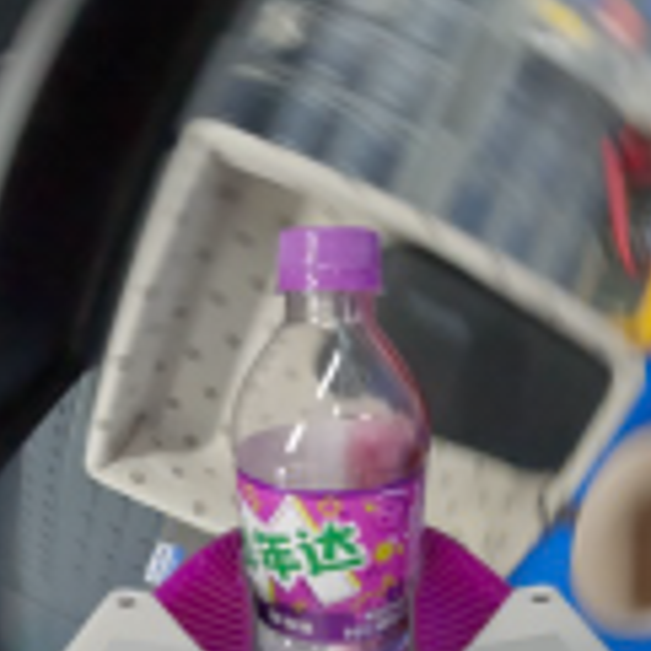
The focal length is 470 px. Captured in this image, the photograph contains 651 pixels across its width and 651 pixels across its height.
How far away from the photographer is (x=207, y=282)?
336 mm

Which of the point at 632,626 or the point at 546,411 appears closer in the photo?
the point at 632,626

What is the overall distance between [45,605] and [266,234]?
85.4 cm

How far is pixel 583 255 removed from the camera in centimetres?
36.8

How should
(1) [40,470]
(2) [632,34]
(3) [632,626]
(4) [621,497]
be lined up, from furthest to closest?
(1) [40,470], (2) [632,34], (4) [621,497], (3) [632,626]

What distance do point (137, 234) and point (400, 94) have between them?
1.084 ft

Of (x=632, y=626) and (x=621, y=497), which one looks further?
(x=621, y=497)

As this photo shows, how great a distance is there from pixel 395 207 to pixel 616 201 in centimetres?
19.7

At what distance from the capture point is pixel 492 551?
1.170 feet

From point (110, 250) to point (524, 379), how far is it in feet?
1.448

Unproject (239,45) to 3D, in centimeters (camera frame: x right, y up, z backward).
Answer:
(-6.5, 21.3, -30.8)

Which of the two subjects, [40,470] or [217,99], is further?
[40,470]

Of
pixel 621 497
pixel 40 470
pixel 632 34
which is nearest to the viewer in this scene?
pixel 621 497

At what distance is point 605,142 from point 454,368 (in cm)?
25.6

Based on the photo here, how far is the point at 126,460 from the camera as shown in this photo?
30.9cm

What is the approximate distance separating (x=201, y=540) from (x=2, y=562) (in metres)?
0.616

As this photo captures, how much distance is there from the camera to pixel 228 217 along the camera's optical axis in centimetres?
32.3

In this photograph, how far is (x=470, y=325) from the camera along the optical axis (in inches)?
10.79

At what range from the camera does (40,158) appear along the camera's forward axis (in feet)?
0.766

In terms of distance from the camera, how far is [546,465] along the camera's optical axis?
0.313m

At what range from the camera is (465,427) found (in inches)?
11.62

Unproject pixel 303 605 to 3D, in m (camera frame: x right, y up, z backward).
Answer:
(-0.005, -0.070, -0.104)

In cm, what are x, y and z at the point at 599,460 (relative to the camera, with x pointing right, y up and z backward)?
(21.1, -10.2, -30.6)
